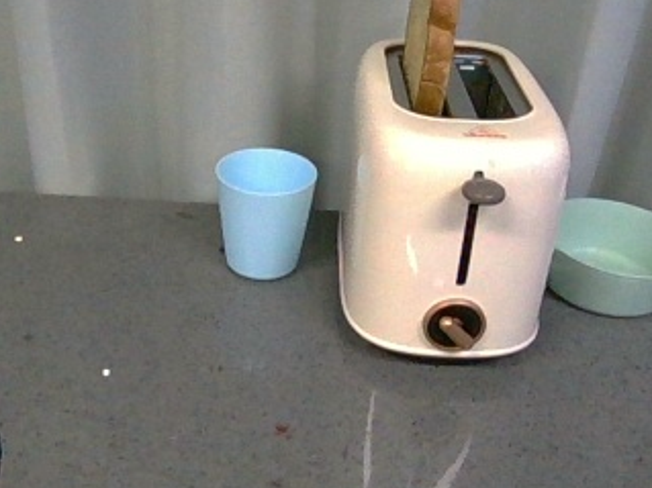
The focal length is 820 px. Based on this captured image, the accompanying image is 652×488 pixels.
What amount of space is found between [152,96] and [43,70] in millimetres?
97

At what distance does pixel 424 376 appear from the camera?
1.806 ft

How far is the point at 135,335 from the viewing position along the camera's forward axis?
56.5cm

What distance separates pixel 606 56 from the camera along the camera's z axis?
0.67 m

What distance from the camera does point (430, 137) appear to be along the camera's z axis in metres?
0.49

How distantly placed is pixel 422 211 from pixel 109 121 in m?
0.35

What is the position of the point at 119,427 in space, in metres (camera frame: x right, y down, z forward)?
(-0.125, 0.112, 0.484)

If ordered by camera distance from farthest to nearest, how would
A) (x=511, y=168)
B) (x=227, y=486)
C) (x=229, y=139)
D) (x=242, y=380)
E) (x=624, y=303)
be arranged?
1. (x=229, y=139)
2. (x=624, y=303)
3. (x=242, y=380)
4. (x=511, y=168)
5. (x=227, y=486)

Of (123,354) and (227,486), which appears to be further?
(123,354)

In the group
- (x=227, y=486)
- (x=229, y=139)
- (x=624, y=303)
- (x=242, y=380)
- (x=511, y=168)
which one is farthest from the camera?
(x=229, y=139)

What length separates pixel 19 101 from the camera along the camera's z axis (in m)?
0.71

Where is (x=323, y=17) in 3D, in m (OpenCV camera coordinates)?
(-0.003, -0.191, 0.694)

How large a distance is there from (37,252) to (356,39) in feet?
1.04

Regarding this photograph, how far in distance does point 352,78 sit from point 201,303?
0.786 ft

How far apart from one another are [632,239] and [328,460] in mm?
369

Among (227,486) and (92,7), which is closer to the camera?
(227,486)

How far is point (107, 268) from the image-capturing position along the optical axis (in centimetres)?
63.7

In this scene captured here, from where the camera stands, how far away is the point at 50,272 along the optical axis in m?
0.62

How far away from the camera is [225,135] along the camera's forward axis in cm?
70.7

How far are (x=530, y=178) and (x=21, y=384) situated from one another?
0.34 metres

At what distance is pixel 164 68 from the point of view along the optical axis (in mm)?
705

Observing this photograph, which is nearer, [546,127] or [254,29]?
[546,127]

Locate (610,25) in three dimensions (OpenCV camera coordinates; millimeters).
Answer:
(221, -171, 659)
